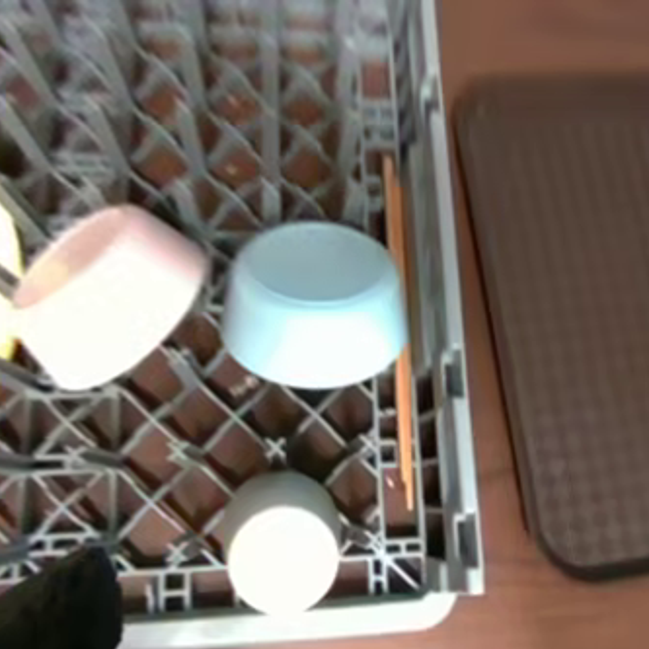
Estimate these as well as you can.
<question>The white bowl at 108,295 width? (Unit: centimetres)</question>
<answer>~10.6 centimetres</answer>
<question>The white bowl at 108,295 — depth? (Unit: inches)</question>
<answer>~13.3 inches</answer>
